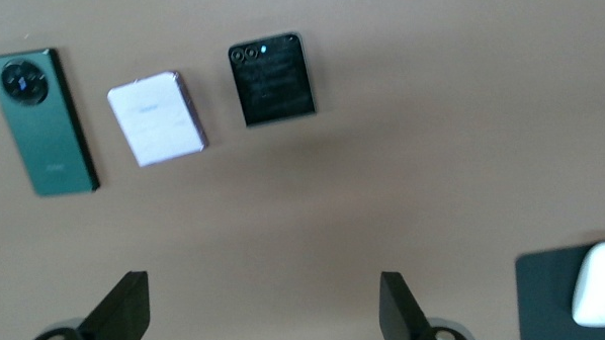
**Question:** How far off are the gripper fingertips from the dark green phone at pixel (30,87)? Reply in plain English.
**Answer:** Roughly 35.7 cm.

